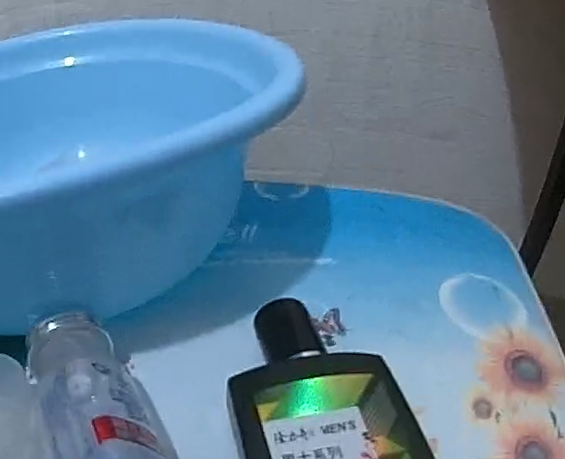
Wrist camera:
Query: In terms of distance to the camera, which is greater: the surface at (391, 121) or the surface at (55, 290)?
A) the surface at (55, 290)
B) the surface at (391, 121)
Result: B
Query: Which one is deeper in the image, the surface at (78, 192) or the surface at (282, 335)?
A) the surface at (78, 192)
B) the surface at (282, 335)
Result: B
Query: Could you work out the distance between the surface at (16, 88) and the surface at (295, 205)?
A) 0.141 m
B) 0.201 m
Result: B
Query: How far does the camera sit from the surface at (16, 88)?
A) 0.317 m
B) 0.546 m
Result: A
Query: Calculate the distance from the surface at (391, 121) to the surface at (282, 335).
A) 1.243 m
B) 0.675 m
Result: B
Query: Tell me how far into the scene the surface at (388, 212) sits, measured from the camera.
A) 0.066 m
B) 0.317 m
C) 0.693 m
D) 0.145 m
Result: B
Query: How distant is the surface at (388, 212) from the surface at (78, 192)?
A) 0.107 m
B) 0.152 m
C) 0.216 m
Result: C
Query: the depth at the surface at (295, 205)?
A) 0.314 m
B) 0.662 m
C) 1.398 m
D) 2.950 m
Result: A
